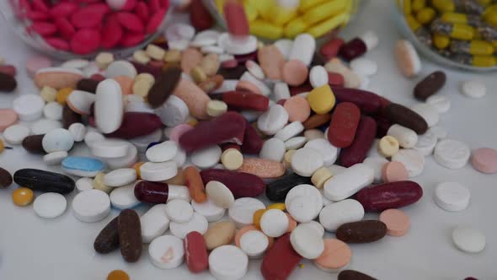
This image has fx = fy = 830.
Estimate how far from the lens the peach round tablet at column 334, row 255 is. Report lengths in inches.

It's about 8.4 inches away.

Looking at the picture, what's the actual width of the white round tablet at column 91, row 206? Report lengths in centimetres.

I'd say 1.0 centimetres.

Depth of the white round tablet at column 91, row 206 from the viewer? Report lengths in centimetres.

22.5 centimetres, roughly.

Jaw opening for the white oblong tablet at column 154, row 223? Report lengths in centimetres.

About 0.8 centimetres, judging by the image.

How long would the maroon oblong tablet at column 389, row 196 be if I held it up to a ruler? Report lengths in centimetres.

It's 1.8 centimetres long.

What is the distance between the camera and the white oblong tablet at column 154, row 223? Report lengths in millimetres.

220 millimetres or so.

